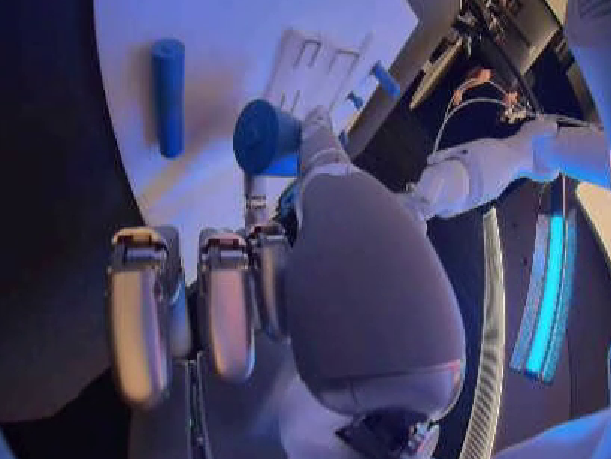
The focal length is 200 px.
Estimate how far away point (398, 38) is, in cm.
23.8
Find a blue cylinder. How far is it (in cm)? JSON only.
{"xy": [166, 56], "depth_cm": 6.0}
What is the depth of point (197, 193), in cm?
16.5
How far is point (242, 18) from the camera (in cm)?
8.7
